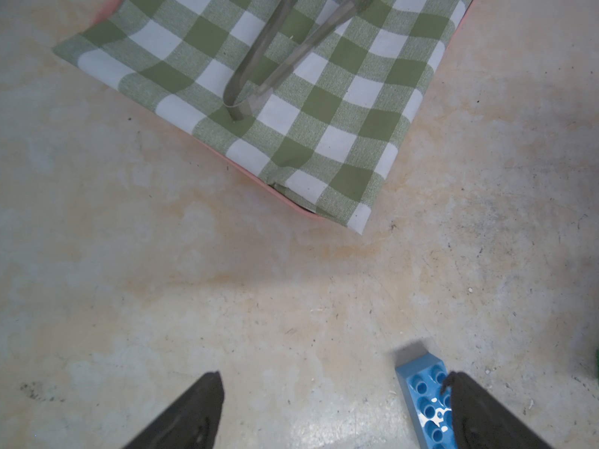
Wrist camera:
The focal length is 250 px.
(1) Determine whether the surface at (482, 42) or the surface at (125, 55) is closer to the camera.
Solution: the surface at (125, 55)
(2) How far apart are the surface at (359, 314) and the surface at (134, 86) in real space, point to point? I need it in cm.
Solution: 21.2 cm
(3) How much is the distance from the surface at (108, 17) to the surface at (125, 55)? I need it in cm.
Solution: 3.0 cm
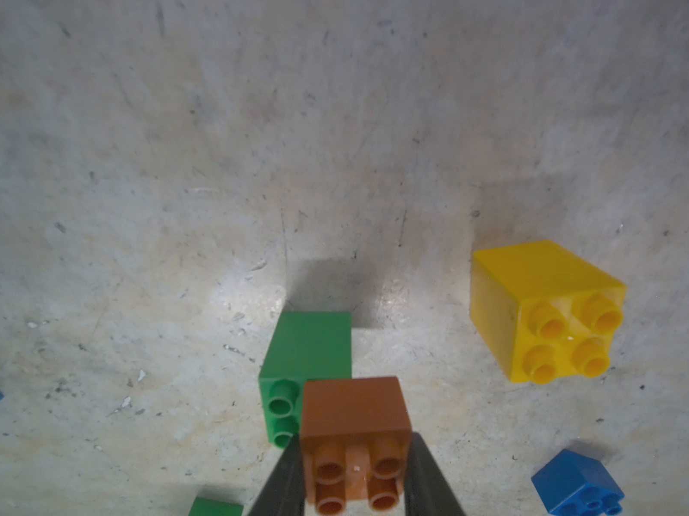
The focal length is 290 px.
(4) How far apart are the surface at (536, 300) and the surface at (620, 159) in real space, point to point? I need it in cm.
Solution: 6.6 cm
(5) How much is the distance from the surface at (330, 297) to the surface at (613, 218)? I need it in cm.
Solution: 12.0 cm
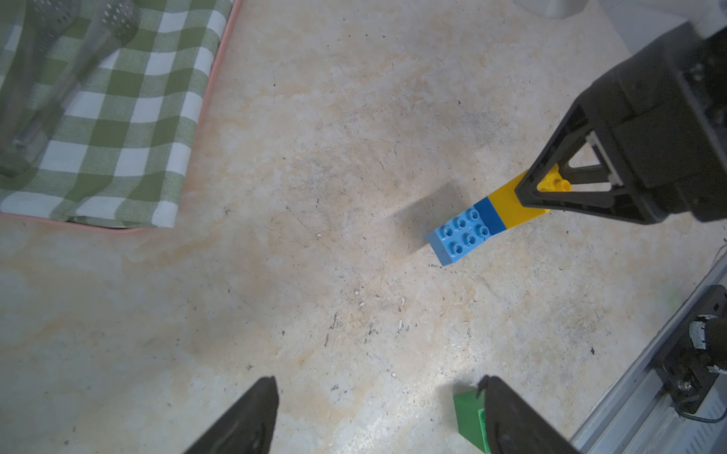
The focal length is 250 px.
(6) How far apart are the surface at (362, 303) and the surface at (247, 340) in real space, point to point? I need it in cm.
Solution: 10.2 cm
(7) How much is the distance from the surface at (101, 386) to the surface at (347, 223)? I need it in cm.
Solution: 21.6 cm
